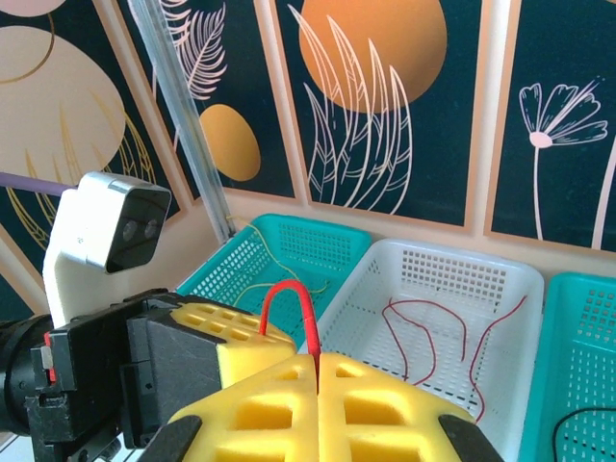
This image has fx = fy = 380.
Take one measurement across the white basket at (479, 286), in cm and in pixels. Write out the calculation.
Real span ≈ 28.1 cm
Edge pixels: (357, 266), (531, 372)
Span in the image = √((531 − 357)² + (372 − 266)²) = 204 px
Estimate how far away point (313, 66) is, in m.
0.625
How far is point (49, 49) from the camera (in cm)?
60.6
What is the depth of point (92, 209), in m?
0.163
